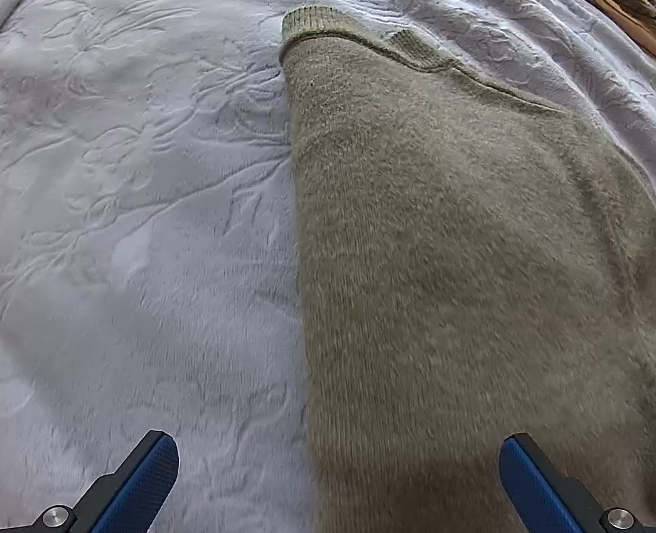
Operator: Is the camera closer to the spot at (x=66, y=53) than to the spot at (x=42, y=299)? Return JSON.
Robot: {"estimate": false}
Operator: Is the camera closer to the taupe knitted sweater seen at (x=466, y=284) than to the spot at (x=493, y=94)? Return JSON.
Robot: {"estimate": true}
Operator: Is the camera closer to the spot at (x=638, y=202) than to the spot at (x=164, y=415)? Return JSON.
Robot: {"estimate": false}
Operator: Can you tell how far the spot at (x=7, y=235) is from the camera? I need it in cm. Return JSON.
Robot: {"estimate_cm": 11.0}
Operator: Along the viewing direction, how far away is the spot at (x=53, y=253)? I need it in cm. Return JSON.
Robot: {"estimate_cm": 11.0}
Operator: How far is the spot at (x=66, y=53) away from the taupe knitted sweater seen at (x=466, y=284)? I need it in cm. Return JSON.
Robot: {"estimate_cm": 19.4}
